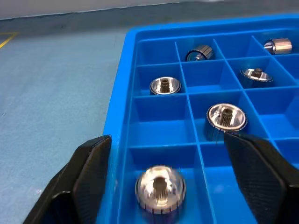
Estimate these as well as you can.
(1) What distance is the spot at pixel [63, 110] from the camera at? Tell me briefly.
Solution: It's about 223 mm away.
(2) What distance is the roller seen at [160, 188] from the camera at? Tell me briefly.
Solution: It's about 120 mm away.
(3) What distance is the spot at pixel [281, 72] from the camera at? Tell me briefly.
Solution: It's about 187 mm away.
